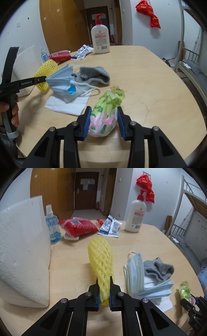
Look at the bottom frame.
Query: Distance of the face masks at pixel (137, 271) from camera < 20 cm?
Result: yes
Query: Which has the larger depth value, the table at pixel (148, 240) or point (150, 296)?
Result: the table at pixel (148, 240)
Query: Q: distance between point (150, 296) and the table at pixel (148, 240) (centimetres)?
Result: 26.3 cm
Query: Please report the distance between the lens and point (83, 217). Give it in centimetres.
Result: 239.3 cm
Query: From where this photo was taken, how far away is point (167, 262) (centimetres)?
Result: 22.1 cm
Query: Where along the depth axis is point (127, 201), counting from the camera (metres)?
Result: 1.182 m
